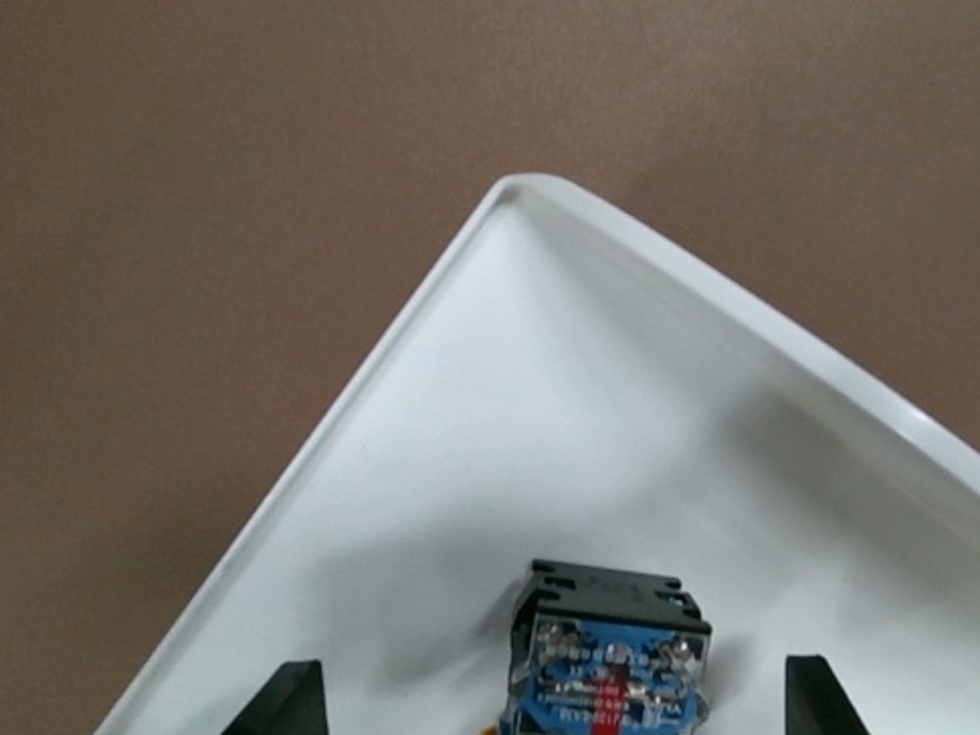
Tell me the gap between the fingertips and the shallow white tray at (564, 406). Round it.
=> around 6 centimetres
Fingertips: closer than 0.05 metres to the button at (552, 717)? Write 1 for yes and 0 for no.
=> 1
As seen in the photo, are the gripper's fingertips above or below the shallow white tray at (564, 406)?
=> below
